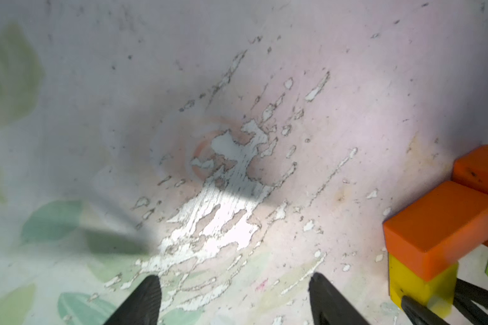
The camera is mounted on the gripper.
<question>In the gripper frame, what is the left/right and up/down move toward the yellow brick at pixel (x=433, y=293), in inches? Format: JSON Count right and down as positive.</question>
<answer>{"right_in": 5.4, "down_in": 2.3}</answer>
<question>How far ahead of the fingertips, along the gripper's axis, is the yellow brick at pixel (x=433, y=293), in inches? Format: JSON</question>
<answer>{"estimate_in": 1.0}</answer>
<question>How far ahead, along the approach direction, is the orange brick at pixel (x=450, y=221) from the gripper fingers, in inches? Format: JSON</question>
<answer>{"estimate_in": 1.4}</answer>
